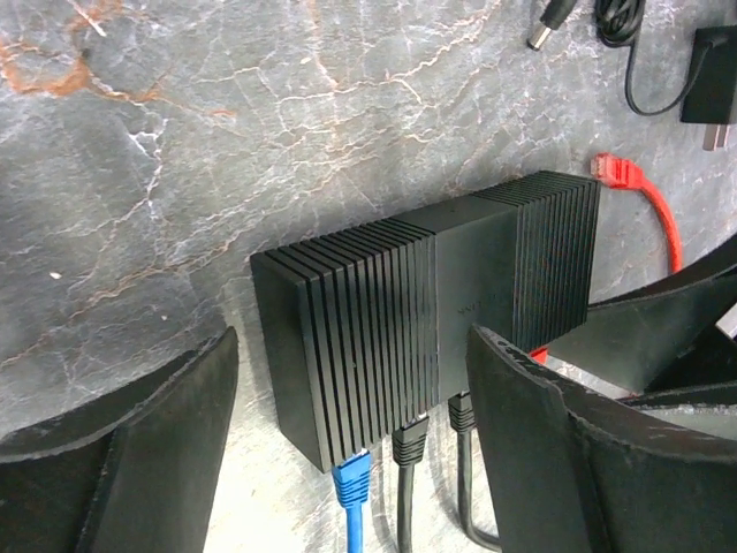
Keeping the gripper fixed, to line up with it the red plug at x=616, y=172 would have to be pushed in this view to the left.
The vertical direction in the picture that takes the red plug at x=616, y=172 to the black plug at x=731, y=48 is up.
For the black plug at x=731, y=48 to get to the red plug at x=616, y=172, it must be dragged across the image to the left.
